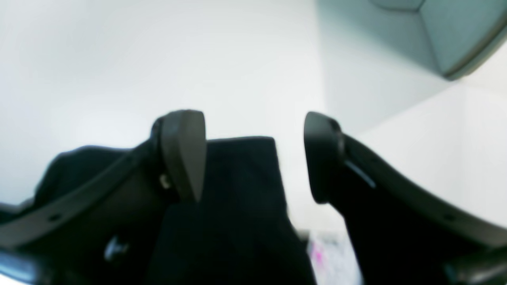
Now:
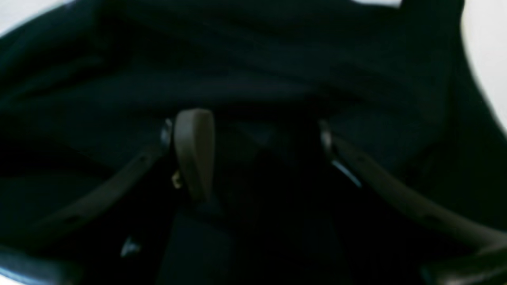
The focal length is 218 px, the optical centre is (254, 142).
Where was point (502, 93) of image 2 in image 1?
out of view
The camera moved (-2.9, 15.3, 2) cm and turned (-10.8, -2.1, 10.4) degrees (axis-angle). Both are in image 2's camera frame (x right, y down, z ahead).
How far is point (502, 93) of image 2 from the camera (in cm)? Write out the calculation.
In image 1: out of view, so can't triangulate
Depth by eye ~ 13.0 cm
